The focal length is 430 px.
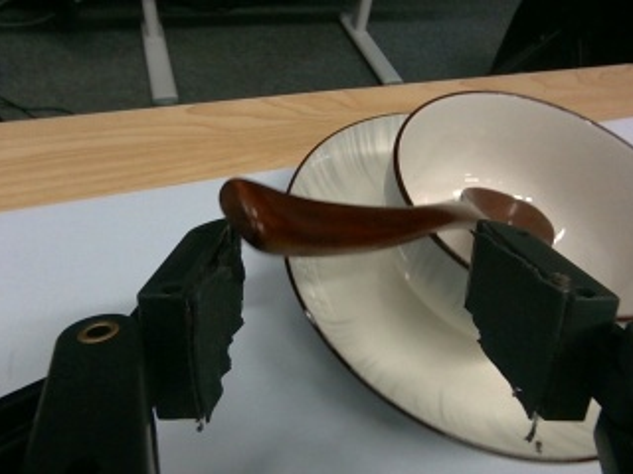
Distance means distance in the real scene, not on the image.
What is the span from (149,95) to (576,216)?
1319mm

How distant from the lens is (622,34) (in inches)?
42.27

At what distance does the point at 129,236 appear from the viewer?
0.671 feet

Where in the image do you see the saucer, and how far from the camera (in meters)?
(362, 316), 0.185 meters

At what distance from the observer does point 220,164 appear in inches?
10.66

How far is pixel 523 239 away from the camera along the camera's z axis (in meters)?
0.09

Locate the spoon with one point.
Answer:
(343, 224)

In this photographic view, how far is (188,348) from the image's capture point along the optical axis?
7.1 cm

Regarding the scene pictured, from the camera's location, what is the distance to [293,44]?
1.57 metres

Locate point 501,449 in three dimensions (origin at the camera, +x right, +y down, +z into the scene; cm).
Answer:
(5.9, 6.8, 13.6)

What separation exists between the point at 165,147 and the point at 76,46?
142.6 centimetres

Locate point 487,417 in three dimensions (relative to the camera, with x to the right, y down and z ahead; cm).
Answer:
(6.2, 6.6, 15.5)

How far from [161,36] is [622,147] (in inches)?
59.69

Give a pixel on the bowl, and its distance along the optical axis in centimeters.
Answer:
(590, 186), 18.6 centimeters

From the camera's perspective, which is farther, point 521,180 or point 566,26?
point 566,26

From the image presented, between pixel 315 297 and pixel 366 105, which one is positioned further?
pixel 366 105

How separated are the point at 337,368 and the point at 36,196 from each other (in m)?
0.19

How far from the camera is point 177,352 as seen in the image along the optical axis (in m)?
0.07

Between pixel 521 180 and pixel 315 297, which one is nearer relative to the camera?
pixel 315 297

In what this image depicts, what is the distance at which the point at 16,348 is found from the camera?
16.5cm
